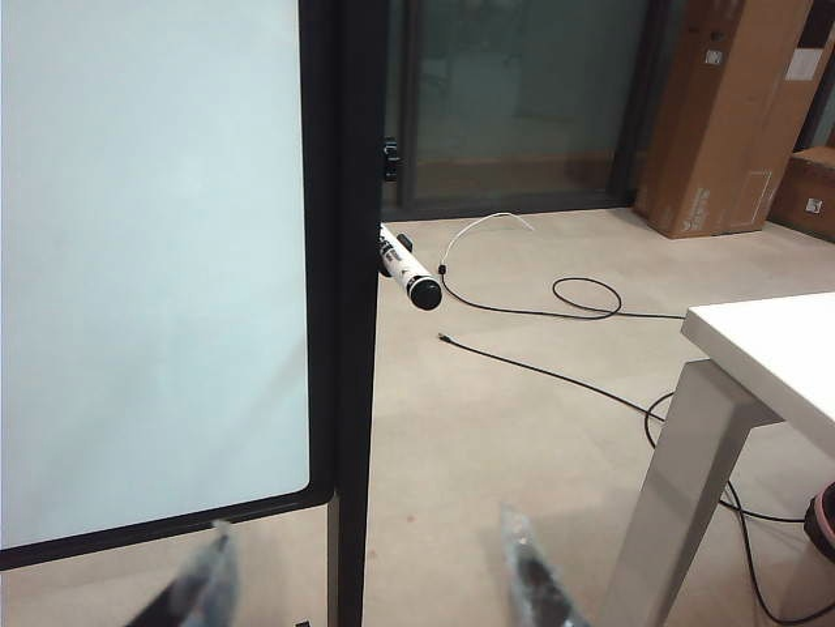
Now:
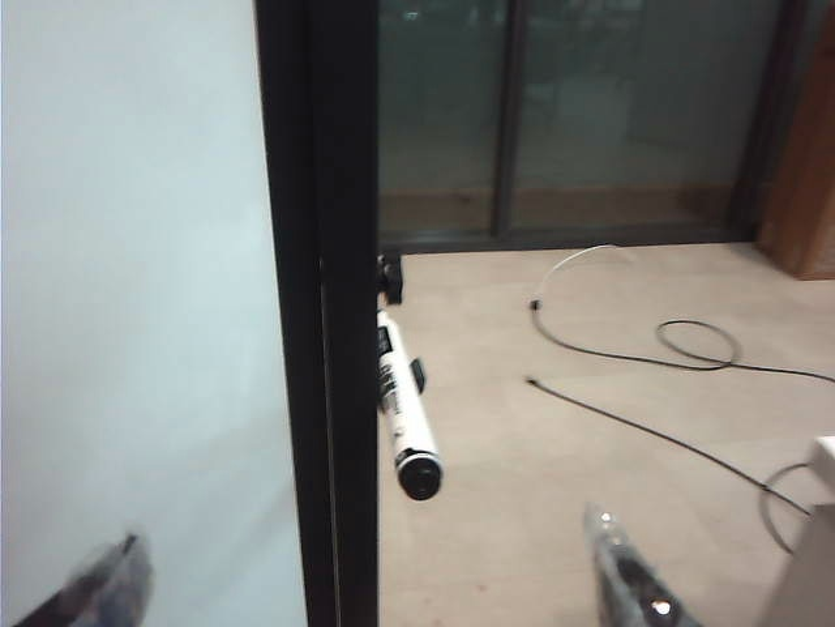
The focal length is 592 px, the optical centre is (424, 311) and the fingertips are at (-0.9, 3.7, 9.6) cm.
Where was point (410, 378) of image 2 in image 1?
[400, 245]
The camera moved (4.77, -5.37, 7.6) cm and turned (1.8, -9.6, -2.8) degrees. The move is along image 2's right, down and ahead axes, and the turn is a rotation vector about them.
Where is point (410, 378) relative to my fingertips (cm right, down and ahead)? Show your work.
In image 1: (400, 245)
Lens distortion: small
Without the rotation = (400, 245) rotated by (-1.8, 9.6, 2.8) degrees = (502, 265)
Disparity in y = 265 - 378 = -113 px
Pixels from centre = 265 - 311 = -46 px
Depth = (focal length * move down - pixels from centre * move ahead) / disparity = (592 * (-5.37) - (-46) * 7.6) / (-113) = (-3179.04 - (-349.6)) / (-113) = -2829.44 / (-113) = 25.0 cm
Right of the camera = (x - centre x) * depth / focal length = (410 - 424) * 25.0 / 592 = -0.6 cm
Down from the camera = (y - centre y) * depth / focal length = (378 - 311) * 25.0 / 592 = 2.8 cm
Offset = (right, down, depth) - fingertips = (-0.6, 2.8, 25.0) - (-0.9, 3.7, 9.6) = (0.3, -0.9, 15.4) cm
Is that point where the fingertips would close? no
